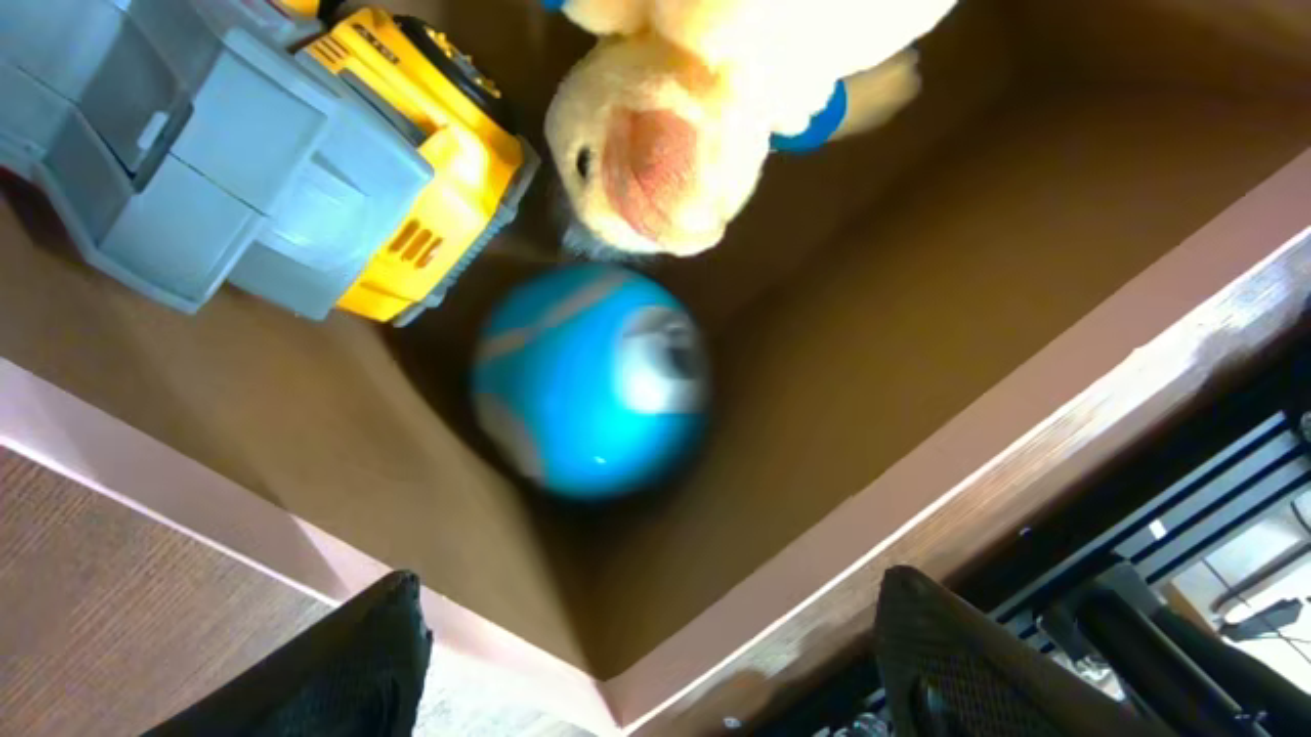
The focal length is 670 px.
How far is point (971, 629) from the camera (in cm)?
7.2
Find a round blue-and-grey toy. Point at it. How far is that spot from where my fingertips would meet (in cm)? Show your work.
Where the fingertips would meet: at (649, 605), depth ≈ 9.5 cm
Round blue-and-grey toy: at (588, 369), depth ≈ 15.7 cm
Ahead = object depth - fingertip depth = 15.7 - 9.5 = 6.2 cm
Right of the fingertips ≈ -1.5 cm
Down from the fingertips ≈ -3.4 cm
Distance = sqrt(ahead^2 + right^2 + down^2) = sqrt(6.2^2 + (-1.5)^2 + (-3.4)^2) = 7.2 cm
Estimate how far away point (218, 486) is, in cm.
10.4
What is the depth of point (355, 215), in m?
0.111
